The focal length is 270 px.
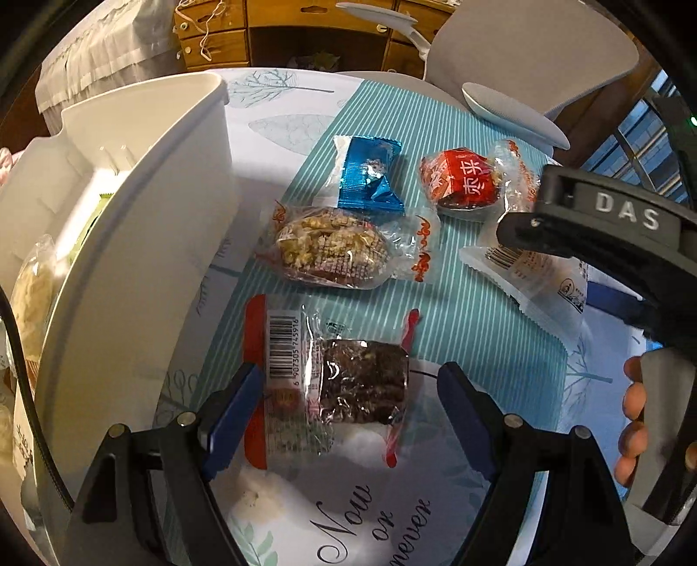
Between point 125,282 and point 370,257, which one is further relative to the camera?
point 370,257

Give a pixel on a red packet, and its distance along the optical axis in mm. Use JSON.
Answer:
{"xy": [466, 183], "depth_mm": 135}

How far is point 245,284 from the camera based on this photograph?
0.462 feet

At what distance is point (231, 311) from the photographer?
0.135 m

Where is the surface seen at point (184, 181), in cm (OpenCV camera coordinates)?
(-6.4, -4.5, 8.5)

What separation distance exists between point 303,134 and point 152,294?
0.543 ft

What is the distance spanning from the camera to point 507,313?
0.152 meters

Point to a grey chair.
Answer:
[522, 44]

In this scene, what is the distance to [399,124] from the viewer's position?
0.201 metres

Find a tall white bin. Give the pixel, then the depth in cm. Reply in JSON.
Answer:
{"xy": [130, 217], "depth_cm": 6.2}

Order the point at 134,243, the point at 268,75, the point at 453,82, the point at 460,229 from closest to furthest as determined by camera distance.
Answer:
1. the point at 134,243
2. the point at 460,229
3. the point at 268,75
4. the point at 453,82

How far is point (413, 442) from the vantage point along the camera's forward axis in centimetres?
12.3

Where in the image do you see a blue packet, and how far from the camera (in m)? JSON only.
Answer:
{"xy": [366, 173], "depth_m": 0.142}

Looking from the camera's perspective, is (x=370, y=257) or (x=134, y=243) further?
(x=370, y=257)

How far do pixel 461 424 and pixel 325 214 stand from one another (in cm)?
11.3

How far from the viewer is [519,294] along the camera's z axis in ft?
0.447

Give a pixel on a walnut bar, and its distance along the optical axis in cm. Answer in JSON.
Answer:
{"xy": [330, 248], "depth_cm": 12.1}

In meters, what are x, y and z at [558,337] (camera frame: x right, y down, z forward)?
(0.140, 0.028, 0.136)

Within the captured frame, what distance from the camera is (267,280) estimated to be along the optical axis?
5.62 inches

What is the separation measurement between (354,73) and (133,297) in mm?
762

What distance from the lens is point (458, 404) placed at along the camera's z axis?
90 mm

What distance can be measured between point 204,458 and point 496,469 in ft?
0.270
